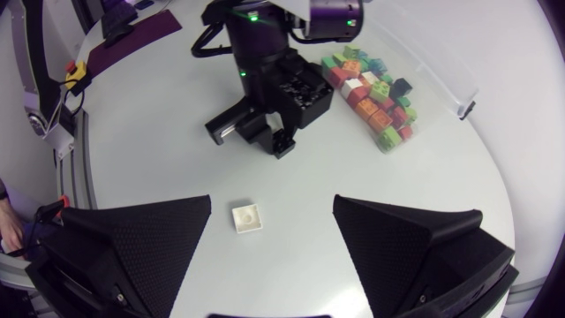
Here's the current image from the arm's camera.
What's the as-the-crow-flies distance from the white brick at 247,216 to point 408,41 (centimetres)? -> around 42.7 centimetres
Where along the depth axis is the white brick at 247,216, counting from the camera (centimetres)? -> around 23.6 centimetres
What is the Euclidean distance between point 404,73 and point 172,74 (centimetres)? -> around 42.2 centimetres
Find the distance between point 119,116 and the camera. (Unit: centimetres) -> around 31.4 centimetres
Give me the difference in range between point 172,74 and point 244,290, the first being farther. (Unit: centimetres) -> around 16.3 centimetres
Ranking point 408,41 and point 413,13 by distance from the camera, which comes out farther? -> point 413,13
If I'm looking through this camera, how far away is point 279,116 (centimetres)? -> around 33.2 centimetres
